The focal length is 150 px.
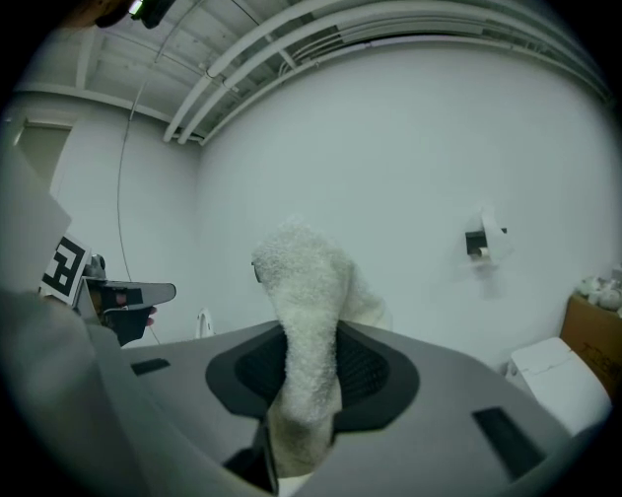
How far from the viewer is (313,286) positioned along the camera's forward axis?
100 mm

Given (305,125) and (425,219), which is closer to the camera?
(425,219)

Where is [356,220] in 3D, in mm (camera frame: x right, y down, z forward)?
(220, -137, 696)

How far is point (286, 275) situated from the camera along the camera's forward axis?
10.3cm

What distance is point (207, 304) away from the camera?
1353 millimetres

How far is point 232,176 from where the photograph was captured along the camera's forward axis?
110.3 centimetres

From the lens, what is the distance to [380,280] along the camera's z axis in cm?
65.1

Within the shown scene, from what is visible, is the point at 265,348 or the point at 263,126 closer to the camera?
the point at 265,348

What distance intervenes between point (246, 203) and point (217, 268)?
0.669 m

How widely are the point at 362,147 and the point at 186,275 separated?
180.9 centimetres

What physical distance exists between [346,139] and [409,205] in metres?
0.484

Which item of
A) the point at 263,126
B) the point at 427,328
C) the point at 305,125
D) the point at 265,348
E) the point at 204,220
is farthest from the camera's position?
the point at 204,220

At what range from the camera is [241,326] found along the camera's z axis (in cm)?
111.9

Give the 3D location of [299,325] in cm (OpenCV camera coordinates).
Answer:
(-0.8, 5.1, 9.1)

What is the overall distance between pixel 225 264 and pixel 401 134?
1499 millimetres

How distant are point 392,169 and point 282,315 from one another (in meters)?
0.776

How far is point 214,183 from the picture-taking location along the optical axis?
1.227 meters

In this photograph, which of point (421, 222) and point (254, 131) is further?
point (254, 131)

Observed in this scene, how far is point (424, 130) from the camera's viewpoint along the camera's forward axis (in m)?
0.506

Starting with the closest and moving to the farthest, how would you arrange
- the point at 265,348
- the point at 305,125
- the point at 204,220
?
the point at 265,348 → the point at 305,125 → the point at 204,220

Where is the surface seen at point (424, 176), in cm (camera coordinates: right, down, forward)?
(51.7, -33.3, 54.0)

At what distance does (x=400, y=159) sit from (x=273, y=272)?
2.602 ft

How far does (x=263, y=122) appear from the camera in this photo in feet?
3.106
